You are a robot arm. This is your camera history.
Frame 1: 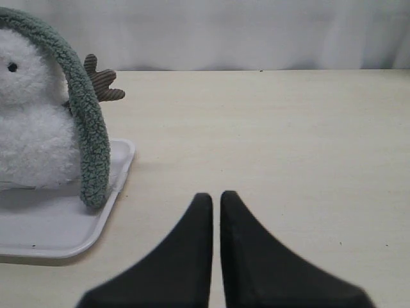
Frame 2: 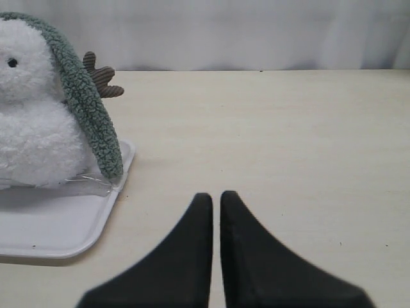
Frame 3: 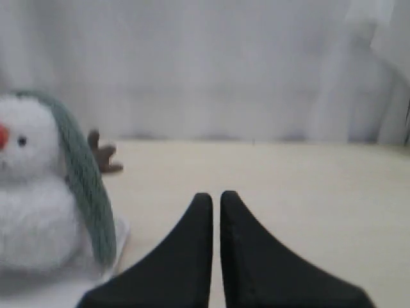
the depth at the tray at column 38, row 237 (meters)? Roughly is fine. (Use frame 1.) 0.33 meters.
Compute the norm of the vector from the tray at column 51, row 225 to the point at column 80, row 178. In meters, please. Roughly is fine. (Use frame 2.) Looks like 0.07 meters.
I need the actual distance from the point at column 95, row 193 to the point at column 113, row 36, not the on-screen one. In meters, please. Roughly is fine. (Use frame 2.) Just about 0.42 meters.
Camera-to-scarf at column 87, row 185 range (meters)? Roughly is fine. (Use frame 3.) About 0.35 meters.
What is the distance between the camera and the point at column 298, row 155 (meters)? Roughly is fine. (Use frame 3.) Roughly 0.70 meters.
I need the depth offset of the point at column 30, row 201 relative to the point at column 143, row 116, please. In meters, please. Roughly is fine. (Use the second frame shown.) Approximately -0.17 meters.
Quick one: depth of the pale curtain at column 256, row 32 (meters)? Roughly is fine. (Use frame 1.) The pale curtain at column 256, row 32 sits about 0.68 meters away.
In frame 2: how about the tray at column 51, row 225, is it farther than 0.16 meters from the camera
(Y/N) Y
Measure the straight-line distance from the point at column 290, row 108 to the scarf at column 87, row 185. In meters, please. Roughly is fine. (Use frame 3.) Around 0.52 meters, point to point.
